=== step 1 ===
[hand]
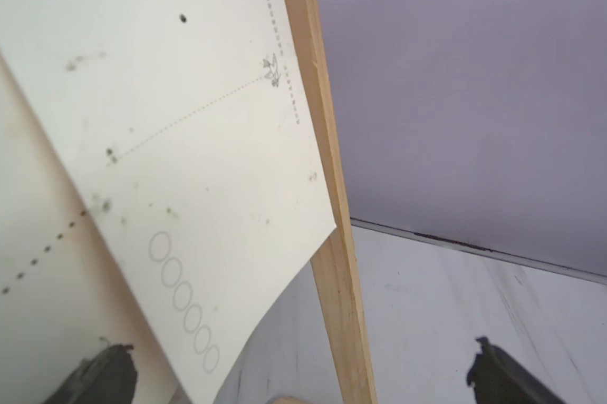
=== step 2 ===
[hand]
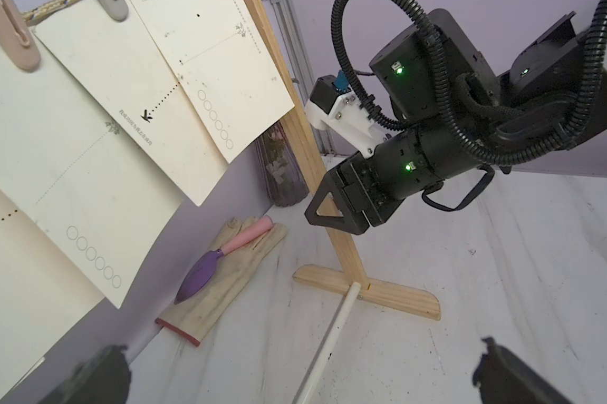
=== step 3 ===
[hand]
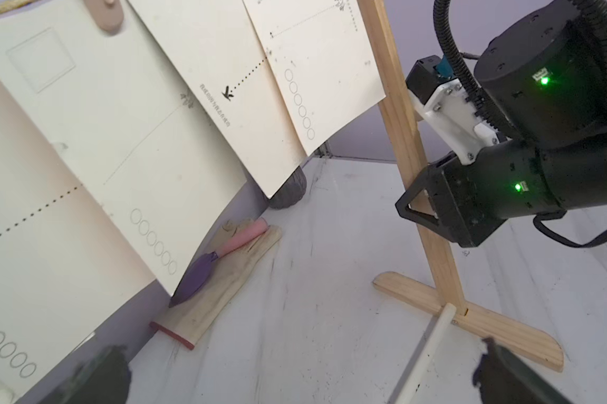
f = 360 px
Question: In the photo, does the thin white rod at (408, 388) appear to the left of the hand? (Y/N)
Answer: N

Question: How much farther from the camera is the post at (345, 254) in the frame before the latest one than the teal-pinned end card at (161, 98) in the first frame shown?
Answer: 374 mm

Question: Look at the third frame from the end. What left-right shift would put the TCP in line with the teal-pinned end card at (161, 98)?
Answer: 42 mm to the left

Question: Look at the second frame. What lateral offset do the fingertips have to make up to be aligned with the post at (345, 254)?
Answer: 48 mm to the right

